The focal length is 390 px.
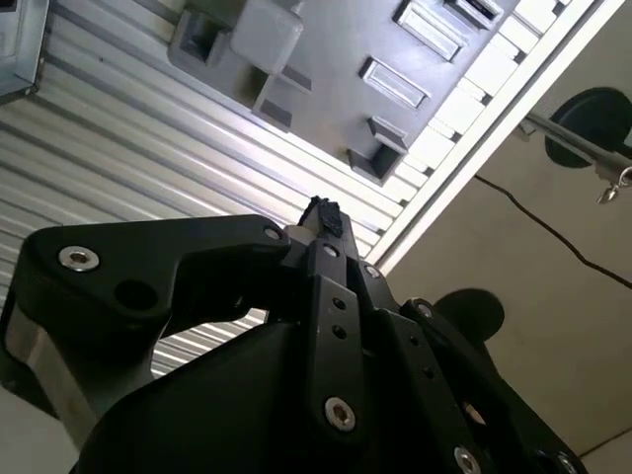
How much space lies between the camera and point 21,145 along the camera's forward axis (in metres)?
0.354

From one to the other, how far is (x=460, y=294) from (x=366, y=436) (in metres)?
1.530

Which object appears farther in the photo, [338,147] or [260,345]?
[338,147]

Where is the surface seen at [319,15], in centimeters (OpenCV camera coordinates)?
(0.4, -16.8, 29.5)

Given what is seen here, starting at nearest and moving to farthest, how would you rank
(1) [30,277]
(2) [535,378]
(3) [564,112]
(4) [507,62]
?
(1) [30,277] → (4) [507,62] → (3) [564,112] → (2) [535,378]

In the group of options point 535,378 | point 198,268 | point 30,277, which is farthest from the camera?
point 535,378

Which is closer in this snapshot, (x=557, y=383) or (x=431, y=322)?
(x=431, y=322)

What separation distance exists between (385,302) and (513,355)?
6.199ft

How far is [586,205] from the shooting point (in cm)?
130.5

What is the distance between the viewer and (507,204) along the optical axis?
4.227 feet

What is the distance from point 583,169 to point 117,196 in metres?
1.356

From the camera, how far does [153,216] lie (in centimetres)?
39.7

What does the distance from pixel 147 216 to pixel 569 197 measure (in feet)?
4.441

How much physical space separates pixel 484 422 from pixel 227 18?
314mm

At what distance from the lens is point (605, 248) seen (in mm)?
1407

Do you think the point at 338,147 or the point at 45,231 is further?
the point at 338,147

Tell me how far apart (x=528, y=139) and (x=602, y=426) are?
5.895 ft

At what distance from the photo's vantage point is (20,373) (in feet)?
0.246

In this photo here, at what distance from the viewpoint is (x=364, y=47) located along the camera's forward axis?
307 mm

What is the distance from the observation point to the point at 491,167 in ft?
3.981

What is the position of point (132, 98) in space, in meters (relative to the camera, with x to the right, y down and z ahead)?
(-0.157, -0.119, 0.334)

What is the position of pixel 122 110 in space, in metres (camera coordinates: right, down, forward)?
(-0.168, -0.110, 0.339)

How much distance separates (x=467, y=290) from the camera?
147.0cm
